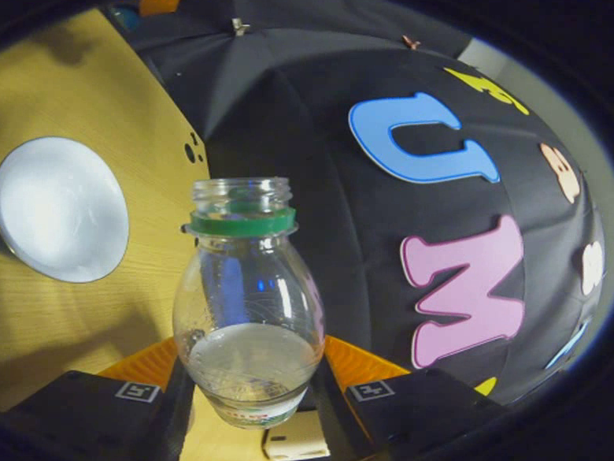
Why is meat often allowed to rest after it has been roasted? Resting helps the meat retain its juices when it is carved.
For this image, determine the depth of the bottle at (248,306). About 8 centimetres
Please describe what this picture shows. A gripper with black and orange fingers holds a clear bottle containing some liquid, near a round white object on a wooden surface and a black backdrop decorated with colourful letters.
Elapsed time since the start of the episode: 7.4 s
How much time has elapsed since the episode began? 7.4 seconds.
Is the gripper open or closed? Closed around a bottle.
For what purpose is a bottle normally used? A bottle is normally used to store and pour liquids.
